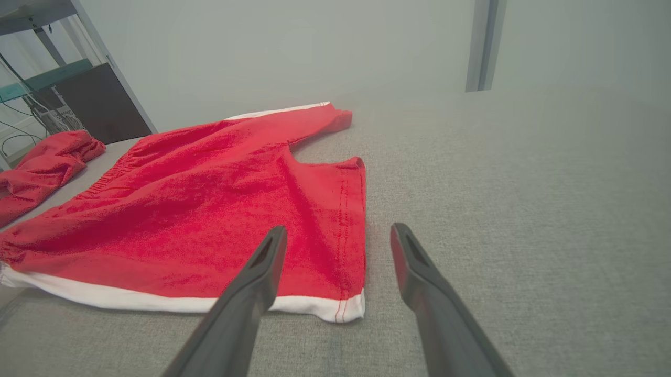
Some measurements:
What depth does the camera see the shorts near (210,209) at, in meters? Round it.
0.23 meters or so.
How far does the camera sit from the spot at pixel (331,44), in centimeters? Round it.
The depth is 62 centimeters.
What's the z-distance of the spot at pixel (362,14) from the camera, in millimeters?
It's 570 millimeters away.
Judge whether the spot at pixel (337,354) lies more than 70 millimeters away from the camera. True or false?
true
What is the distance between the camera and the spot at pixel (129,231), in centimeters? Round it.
It's roughly 22 centimeters from the lens.
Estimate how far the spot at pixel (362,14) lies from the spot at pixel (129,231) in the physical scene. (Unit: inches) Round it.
Roughly 25 inches in a straight line.
